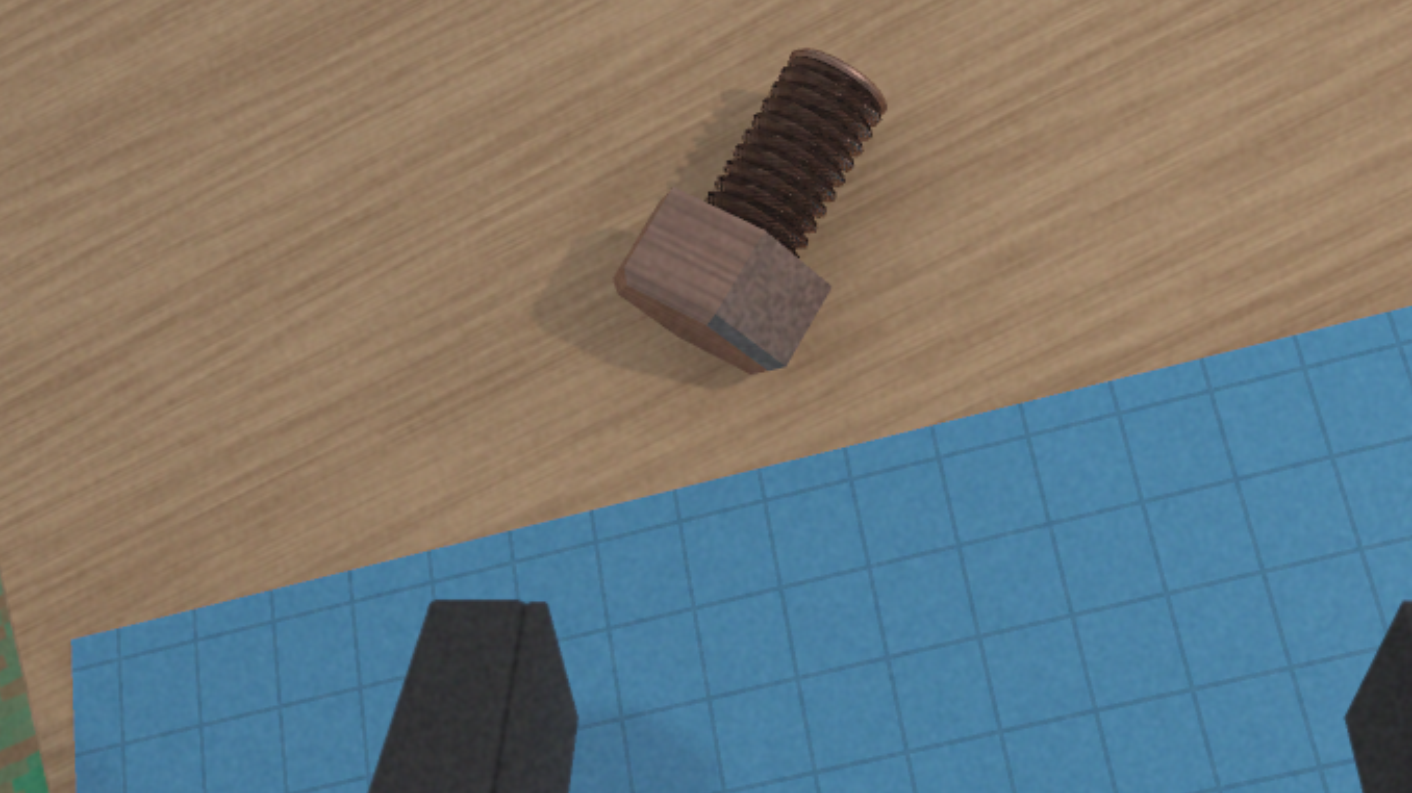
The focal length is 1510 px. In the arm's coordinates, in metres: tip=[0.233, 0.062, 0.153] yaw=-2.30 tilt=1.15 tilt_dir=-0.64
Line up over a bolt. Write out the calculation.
Bolt: at (757, 223)
Going straight down, the gripper lands at: (1063, 744)
Gap right in the picture ~ -0.046 m
Gap up in the picture ~ 0.084 m
Picture right, in the arm's axes = (cos(yaw), sin(yaw)) = (cos(-2.30), sin(-2.30)) = (-0.666, -0.746)
Picture up, in the arm's axes = (-sin(yaw), cos(yaw)) = (0.746, -0.666)
Move = gap right * picture right + gap up * picture up = -0.046 * (-0.666, -0.746) + 0.084 * (0.746, -0.666) = (0.093, -0.022) m
Target = tip + move = (0.233, 0.062) + (0.093, -0.022) = (0.326, 0.040) m
Length of the move = sqrt(0.093**2 + (-0.022)**2) = 0.096 m
Lined up before the move (within 0.02 m)? 0.096 >= 0.02, so no
